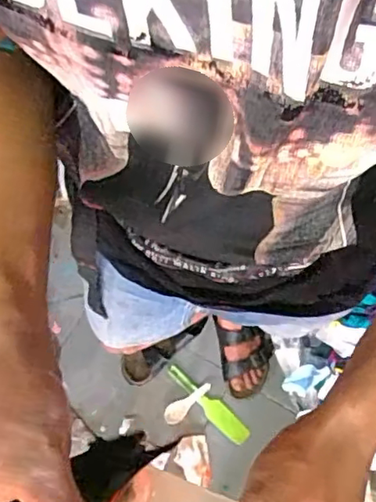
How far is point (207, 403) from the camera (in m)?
1.381
